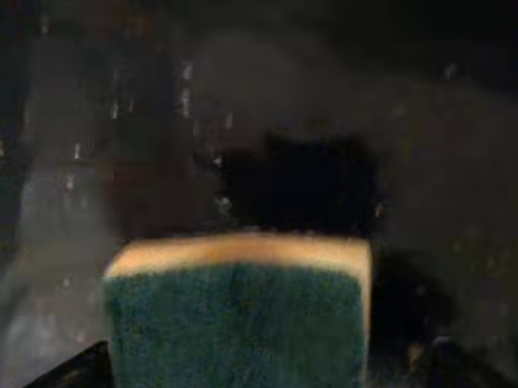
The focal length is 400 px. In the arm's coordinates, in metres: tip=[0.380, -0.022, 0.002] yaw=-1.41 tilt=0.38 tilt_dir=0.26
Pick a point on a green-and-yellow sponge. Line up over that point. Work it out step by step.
Green-and-yellow sponge: at (235, 334)
Spot straight below the gripper: (271, 365)
Error right in the image ~ -0.006 m
Error up in the image ~ 0.013 m
Image right, in the arm's axes = (cos(yaw), sin(yaw)) = (cos(-1.41), sin(-1.41)) = (0.160, -0.987)
Image up, in the arm's axes = (-sin(yaw), cos(yaw)) = (0.987, 0.160)
Move = error right * image right + error up * image up = -0.006 * (0.160, -0.987) + 0.013 * (0.987, 0.160) = (0.012, 0.008) m
New position = tip + move = (0.380, -0.022) + (0.012, 0.008) = (0.392, -0.014) m
Length of the move = sqrt(0.012**2 + 0.008**2) = 0.014 m
Lined up before the move (within 0.02 m)? 0.014 < 0.02, so yes
